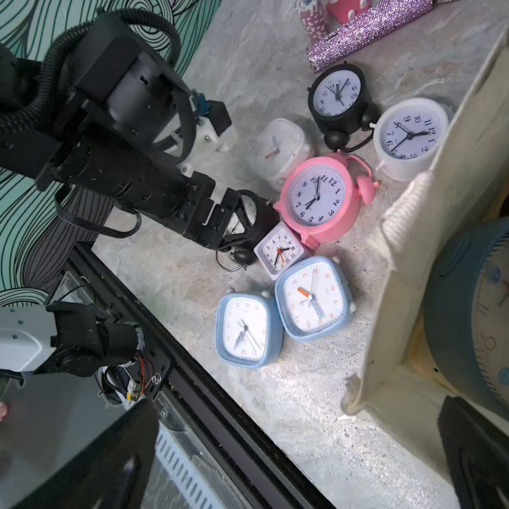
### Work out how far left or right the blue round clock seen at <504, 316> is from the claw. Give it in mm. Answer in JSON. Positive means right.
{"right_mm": 129}

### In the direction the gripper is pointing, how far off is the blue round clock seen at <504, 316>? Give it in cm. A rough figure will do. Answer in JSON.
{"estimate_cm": 8}

